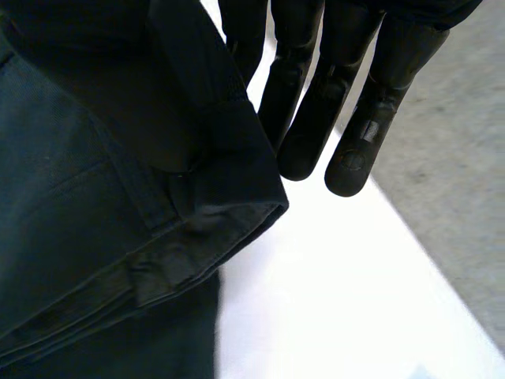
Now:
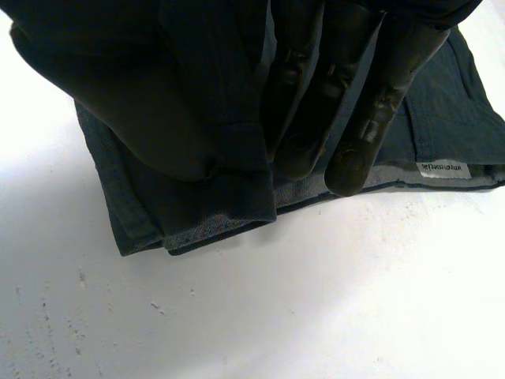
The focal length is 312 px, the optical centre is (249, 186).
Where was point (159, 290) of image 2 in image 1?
out of view
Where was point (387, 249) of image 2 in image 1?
out of view
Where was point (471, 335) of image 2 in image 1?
out of view
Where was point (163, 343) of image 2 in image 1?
out of view
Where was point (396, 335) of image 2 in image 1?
out of view
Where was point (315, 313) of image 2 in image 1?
out of view
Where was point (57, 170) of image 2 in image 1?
out of view
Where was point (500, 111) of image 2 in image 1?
[281, 228]
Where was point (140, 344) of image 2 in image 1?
out of view
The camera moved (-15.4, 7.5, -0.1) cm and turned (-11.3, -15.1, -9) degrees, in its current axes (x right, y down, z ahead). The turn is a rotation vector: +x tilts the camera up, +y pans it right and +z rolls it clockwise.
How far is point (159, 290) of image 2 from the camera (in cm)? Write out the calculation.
Match in image 1: out of view, so can't triangulate
Depth by eye: about 13.4 cm
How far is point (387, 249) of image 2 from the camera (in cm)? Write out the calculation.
Match in image 1: out of view, so can't triangulate
Depth by eye: about 19.8 cm
